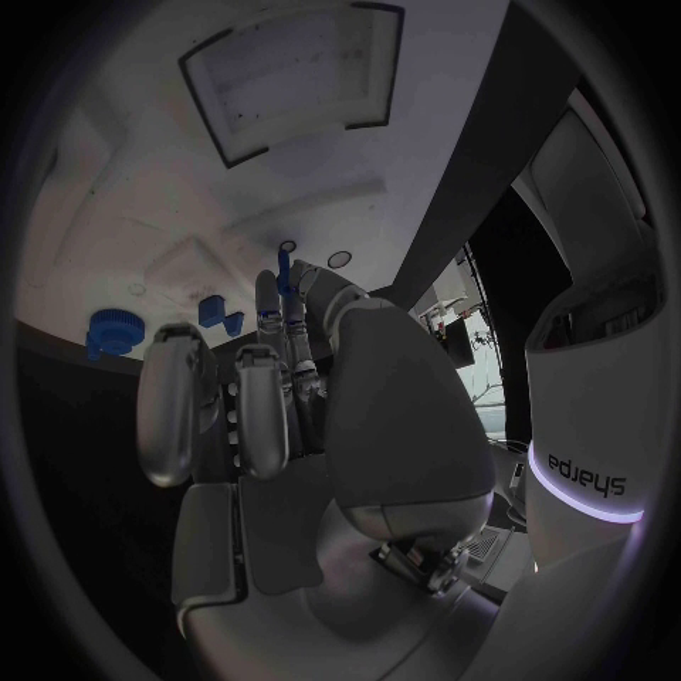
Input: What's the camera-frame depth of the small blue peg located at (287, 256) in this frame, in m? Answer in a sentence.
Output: In camera coordinates, the small blue peg located at (287, 256) has a depth of 0.129 m.
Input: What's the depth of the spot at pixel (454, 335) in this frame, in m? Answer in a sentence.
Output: In camera coordinates, the spot at pixel (454, 335) has a depth of 1.595 m.
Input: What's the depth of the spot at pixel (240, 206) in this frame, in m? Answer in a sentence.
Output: In camera coordinates, the spot at pixel (240, 206) has a depth of 0.093 m.
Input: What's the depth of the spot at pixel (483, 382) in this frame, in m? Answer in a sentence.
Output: In camera coordinates, the spot at pixel (483, 382) has a depth of 3.080 m.
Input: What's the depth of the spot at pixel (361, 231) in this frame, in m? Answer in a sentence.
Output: In camera coordinates, the spot at pixel (361, 231) has a depth of 0.140 m.
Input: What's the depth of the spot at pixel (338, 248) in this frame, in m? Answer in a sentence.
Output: In camera coordinates, the spot at pixel (338, 248) has a depth of 0.151 m.
